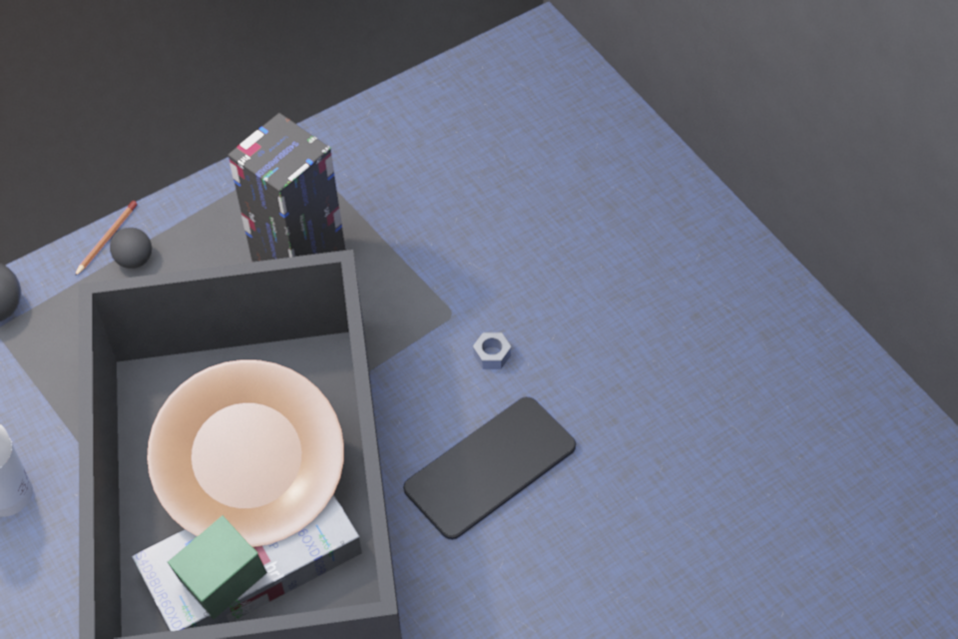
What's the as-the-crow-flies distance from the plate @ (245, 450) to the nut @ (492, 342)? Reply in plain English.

The segment joining the plate @ (245, 450) and the nut @ (492, 342) has a length of 0.28 meters.

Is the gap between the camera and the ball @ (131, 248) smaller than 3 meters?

yes

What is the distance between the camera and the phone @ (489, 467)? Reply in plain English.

The distance between the lens and the phone @ (489, 467) is 1.58 meters.

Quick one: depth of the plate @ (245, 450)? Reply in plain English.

The distance between the lens and the plate @ (245, 450) is 1.54 meters.

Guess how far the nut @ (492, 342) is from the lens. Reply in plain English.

From the look of it, the nut @ (492, 342) is 1.66 meters from the camera.

